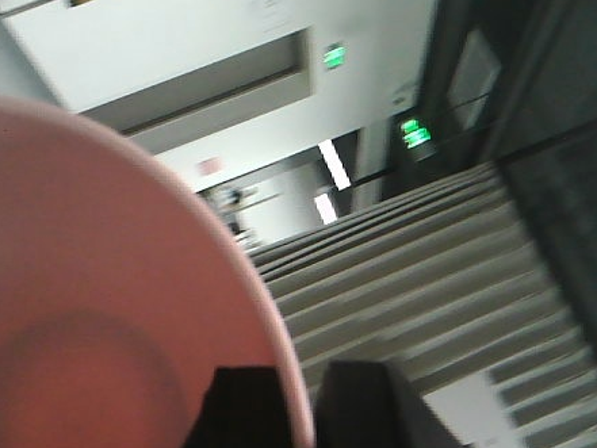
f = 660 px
How far is the point at (92,360) from where the picture was taken?
About 15 cm
Taking 28 cm as the threshold, is the point at (213,217) beyond it from the camera?
No
The point at (65,385) and the point at (222,275): which one is nearer to the camera?
The point at (222,275)
Under 10 cm from the camera, the point at (3,205)?
No
